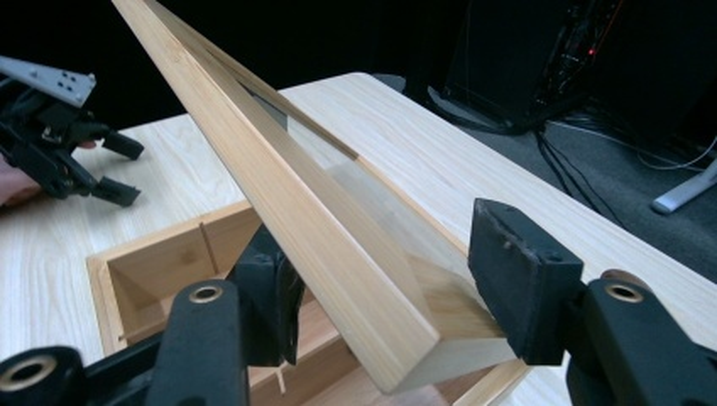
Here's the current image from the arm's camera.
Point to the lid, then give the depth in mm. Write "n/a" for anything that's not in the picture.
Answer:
(x=288, y=203), 71mm
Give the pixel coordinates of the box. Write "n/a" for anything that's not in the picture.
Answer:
(x=159, y=268)
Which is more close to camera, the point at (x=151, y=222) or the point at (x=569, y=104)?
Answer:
the point at (x=151, y=222)
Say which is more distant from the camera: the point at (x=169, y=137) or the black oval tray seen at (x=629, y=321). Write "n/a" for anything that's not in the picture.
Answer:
n/a
